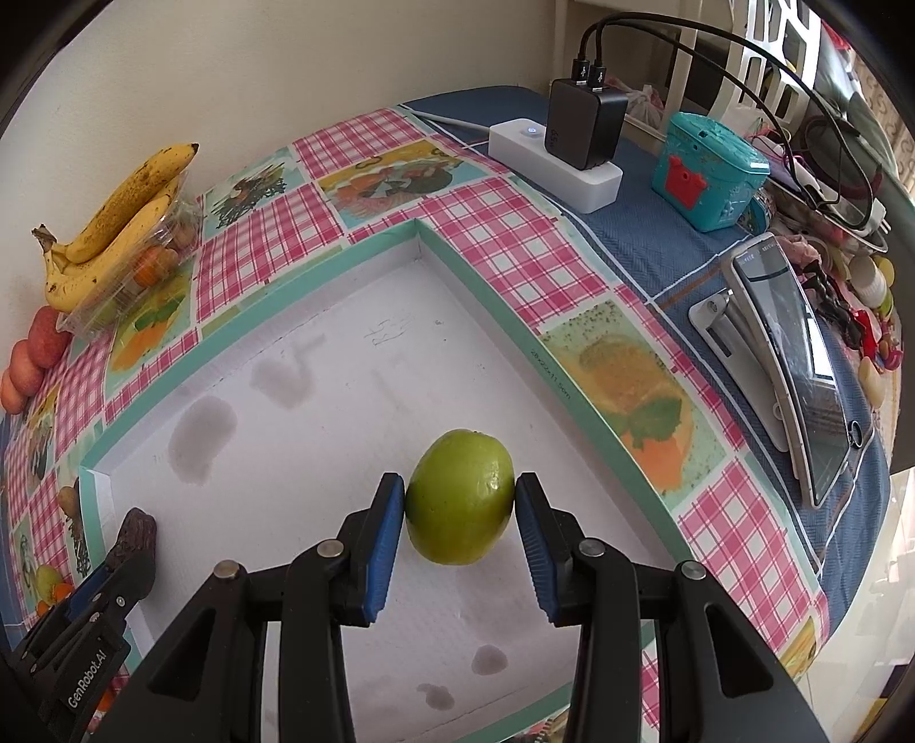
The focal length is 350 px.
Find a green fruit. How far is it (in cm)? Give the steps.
Pixel: (462, 483)
Endpoints: (410, 481), (510, 515)
Size in pixels = sqrt((510 - 410)^2 + (515 - 481)^2) = 106 px
Real size: about 3.5 cm
Distance from the camera = focal length * real size / size in pixels = 350 * 3.5 / 106 = 11.6 cm
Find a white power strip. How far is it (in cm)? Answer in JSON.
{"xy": [516, 143], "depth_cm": 22.1}
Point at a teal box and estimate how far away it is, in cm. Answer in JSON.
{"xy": [709, 174], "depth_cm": 16.9}
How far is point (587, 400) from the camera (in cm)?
13.0
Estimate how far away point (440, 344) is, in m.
0.174
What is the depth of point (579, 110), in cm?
15.9
